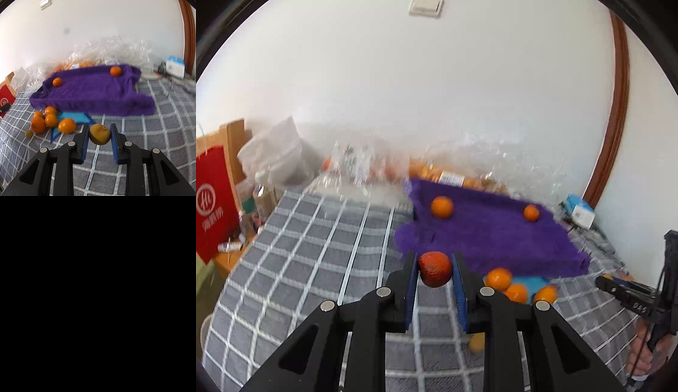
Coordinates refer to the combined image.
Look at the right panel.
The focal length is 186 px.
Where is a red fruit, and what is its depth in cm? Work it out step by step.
Position in the image: (435, 269)
Edge pixels: (434, 250), (437, 287)
Apparent size = sqrt((437 - 434)^2 + (287 - 250)^2) = 37 px
True size: about 2.3 cm
Depth = focal length * true size / apparent size = 186 * 2.3 / 37 = 11.6 cm
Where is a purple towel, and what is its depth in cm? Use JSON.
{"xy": [491, 238], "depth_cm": 31.4}
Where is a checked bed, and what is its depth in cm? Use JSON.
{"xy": [317, 256], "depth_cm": 20.0}
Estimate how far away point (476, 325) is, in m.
0.065
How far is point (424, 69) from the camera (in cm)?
39.5
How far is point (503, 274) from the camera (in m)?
0.216
